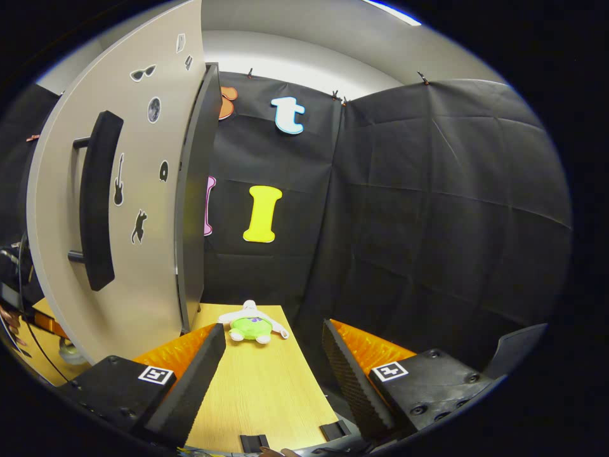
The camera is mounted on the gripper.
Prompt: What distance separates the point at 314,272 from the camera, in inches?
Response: About 45 in from the camera.

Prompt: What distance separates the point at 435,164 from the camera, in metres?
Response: It's roughly 0.66 m from the lens.

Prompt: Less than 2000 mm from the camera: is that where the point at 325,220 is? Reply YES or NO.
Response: YES

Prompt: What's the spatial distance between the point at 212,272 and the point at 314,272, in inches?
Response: Around 22 in, point to point.

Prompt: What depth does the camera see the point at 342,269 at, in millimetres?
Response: Somewhere near 1005 mm.

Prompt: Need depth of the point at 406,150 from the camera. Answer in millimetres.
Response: It's roughly 762 mm from the lens.

